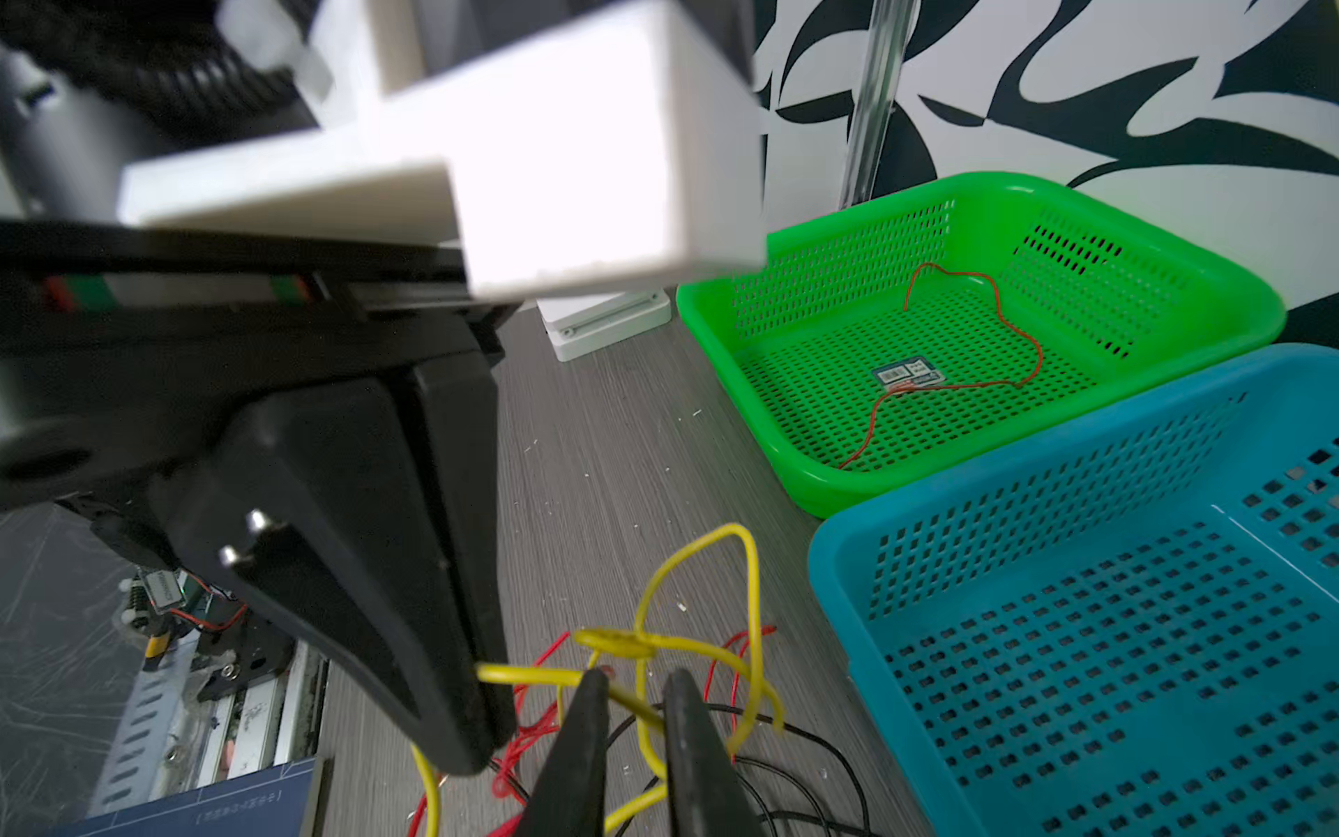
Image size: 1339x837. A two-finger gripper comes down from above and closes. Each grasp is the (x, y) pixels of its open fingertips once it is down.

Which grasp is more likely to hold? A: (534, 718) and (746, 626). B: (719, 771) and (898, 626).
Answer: A

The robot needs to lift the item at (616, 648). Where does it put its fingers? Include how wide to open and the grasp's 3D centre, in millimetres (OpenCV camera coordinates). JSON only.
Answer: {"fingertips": [[651, 609], [690, 723]], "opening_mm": 31, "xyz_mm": [7, 64, 135]}

